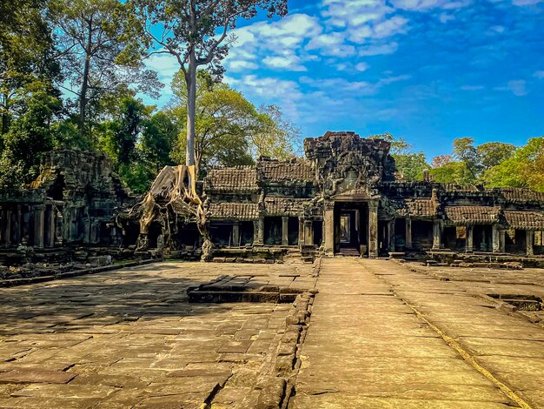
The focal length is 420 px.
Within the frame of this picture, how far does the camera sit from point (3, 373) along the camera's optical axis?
14.8ft

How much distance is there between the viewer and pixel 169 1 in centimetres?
3384

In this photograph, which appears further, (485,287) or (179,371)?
(485,287)

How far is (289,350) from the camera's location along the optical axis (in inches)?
177

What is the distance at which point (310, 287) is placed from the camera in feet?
33.0

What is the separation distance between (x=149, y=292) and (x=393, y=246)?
1833 centimetres

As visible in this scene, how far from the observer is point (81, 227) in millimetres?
29031

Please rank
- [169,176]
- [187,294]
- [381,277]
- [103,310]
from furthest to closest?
1. [169,176]
2. [381,277]
3. [187,294]
4. [103,310]

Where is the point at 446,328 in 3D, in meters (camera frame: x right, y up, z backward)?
(2.32, -1.65, -5.61)

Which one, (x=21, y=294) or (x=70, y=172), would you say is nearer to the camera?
(x=21, y=294)

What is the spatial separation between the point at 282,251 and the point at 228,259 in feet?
10.8

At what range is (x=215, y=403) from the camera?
12.1ft

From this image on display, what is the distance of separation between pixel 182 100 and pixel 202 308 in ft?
146

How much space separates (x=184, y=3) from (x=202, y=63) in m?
4.78

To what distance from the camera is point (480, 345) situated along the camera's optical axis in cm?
484

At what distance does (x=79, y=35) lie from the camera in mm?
41938

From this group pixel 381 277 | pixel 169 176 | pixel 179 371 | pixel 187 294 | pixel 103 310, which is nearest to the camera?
pixel 179 371

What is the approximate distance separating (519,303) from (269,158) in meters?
25.5

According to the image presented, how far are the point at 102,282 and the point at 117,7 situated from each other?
27877 mm

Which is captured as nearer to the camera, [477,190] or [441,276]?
[441,276]

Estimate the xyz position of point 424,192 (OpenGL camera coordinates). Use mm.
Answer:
(10415, 801, -28828)

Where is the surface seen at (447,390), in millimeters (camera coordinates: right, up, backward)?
(1423, -1501, -3414)

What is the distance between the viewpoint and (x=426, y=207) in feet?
91.0
